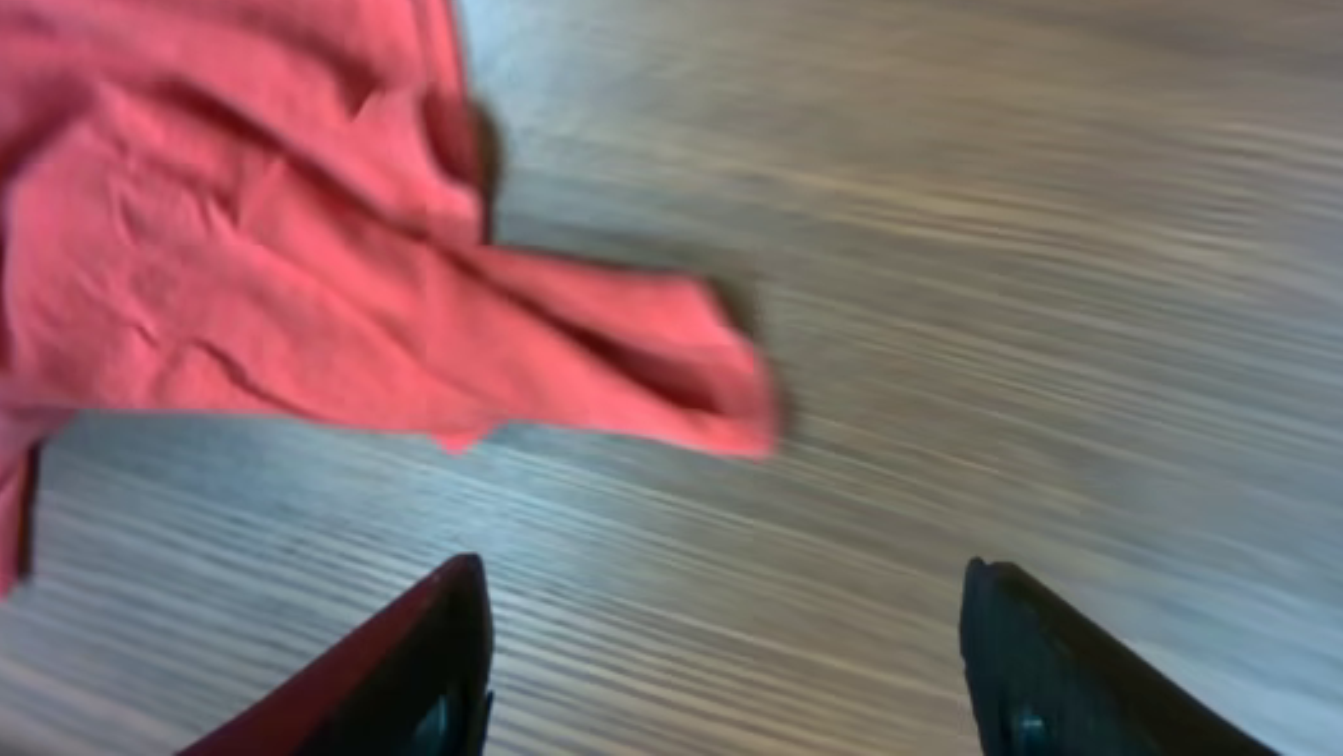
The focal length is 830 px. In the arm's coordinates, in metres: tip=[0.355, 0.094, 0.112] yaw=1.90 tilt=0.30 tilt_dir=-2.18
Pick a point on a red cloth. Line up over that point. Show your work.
Red cloth: pixel (210, 256)
Spot straight below the gripper: (833, 346)
Offset right in the picture ≈ -0.173 m
Offset up in the picture ≈ 0.018 m
Picture right, in the arm's axes = (cos(yaw), sin(yaw)) = (cos(1.90), sin(1.90)) = (-0.323, 0.946)
Picture up, in the arm's axes = (-sin(yaw), cos(yaw)) = (-0.946, -0.323)
Move = offset right × picture right + offset up × picture up = -0.173 × (-0.323, 0.946) + 0.018 × (-0.946, -0.323) = (0.039, -0.169) m
Target = tip + move = (0.355, 0.094) + (0.039, -0.169) = (0.394, -0.075) m
Distance to move = √(0.039² + (-0.169)²) = 0.173 m
Already lined up (within 0.02 m)? 0.173 ≥ 0.02, so no
